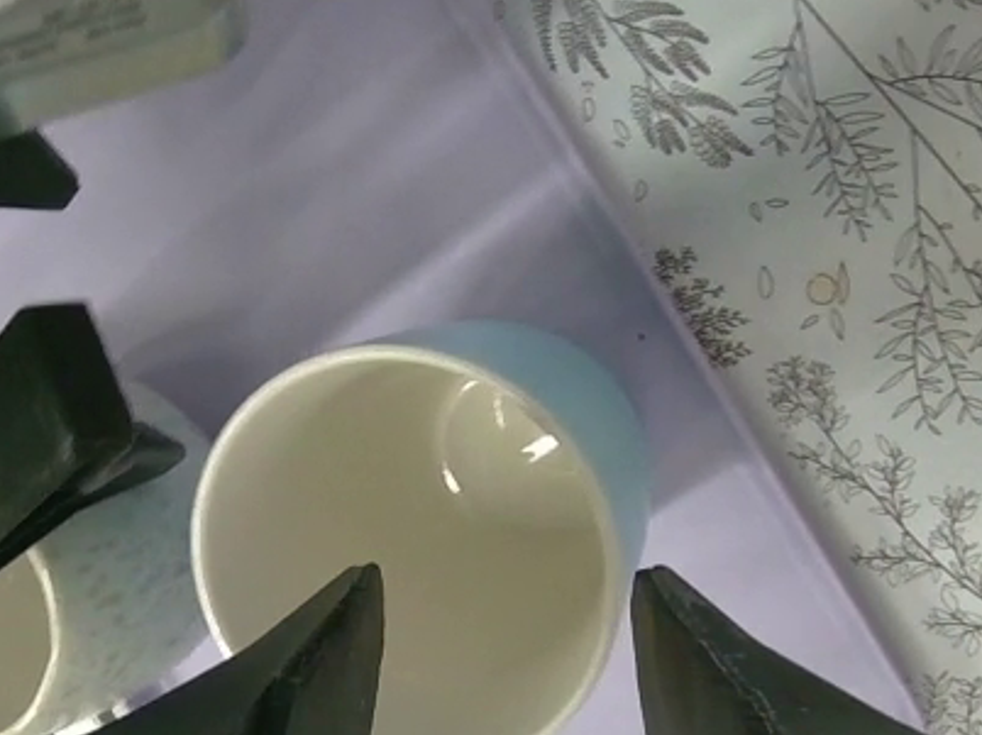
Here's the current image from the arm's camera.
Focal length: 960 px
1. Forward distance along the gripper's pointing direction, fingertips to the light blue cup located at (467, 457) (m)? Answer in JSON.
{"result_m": 0.084}
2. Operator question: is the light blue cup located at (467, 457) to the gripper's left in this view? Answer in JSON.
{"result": true}
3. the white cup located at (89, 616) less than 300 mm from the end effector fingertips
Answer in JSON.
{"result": true}
